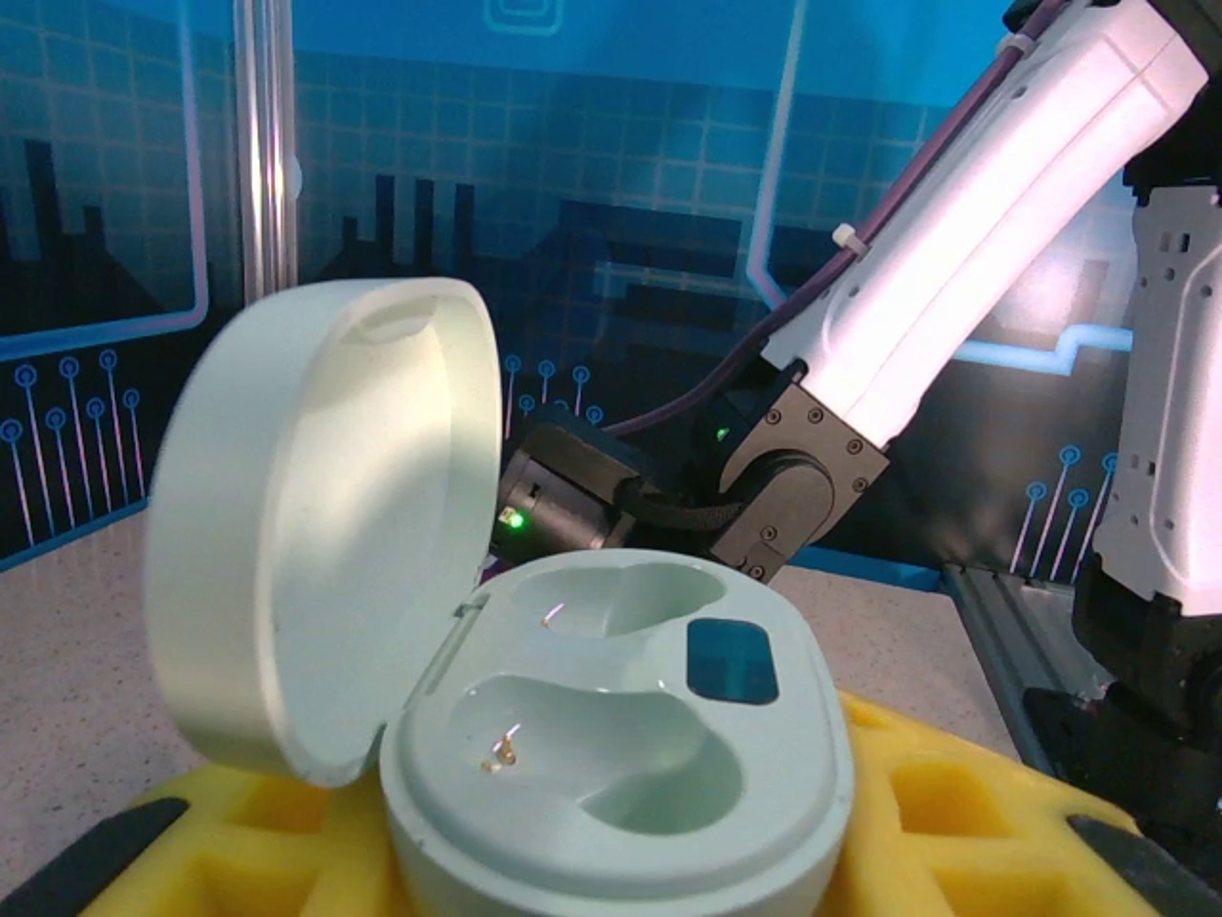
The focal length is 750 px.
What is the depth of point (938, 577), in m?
0.720
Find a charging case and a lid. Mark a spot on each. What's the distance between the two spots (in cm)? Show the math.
Charging case: pixel (600, 730), depth ≈ 6.4 cm
Lid: pixel (325, 501), depth ≈ 6.7 cm
Difference in the image plane ≈ 3.2 cm
Depth difference = 6.7 - 6.4 = 0.3 cm
Total distance = √(difference in the image plane² + depth difference²) = √(3.2² + 0.3²) = 3.2 cm
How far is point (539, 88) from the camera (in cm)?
68.7
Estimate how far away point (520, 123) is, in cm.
69.9
